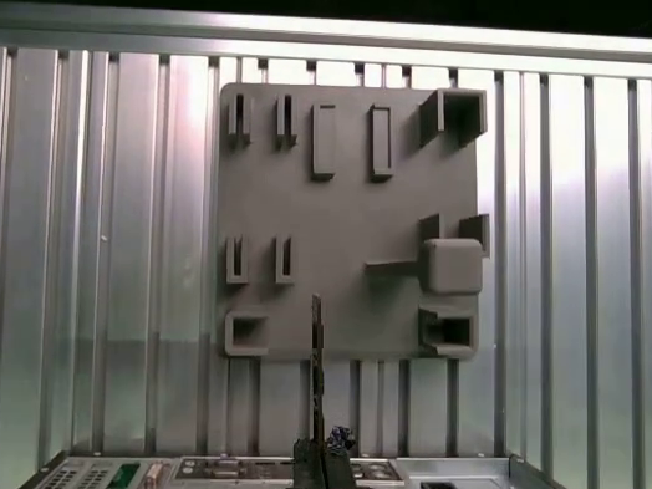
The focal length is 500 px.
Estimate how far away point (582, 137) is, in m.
0.413
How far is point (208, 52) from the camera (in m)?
0.397
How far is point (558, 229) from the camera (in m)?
0.407
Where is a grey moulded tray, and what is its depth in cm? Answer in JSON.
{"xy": [346, 202], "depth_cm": 39.0}
